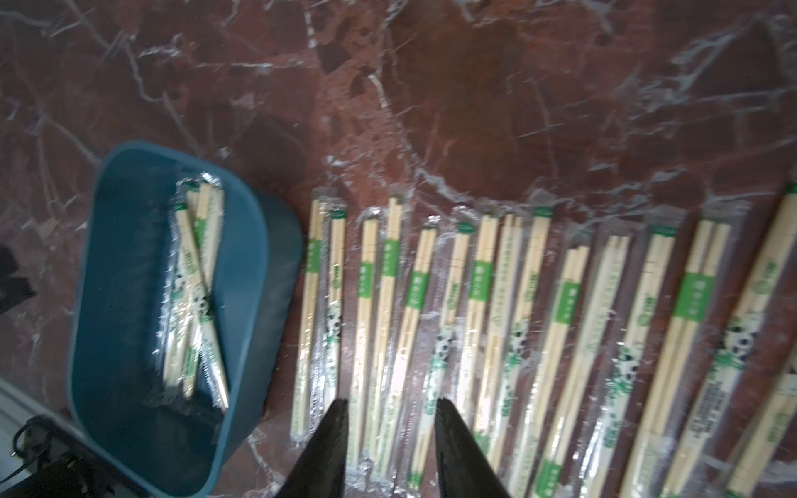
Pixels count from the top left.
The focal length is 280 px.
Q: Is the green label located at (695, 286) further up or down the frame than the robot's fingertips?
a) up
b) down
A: a
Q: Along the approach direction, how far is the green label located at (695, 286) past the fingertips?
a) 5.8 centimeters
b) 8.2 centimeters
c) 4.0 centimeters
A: b
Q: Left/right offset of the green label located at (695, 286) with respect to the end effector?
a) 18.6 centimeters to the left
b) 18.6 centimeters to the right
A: b
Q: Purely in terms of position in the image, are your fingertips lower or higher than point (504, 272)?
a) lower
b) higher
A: a
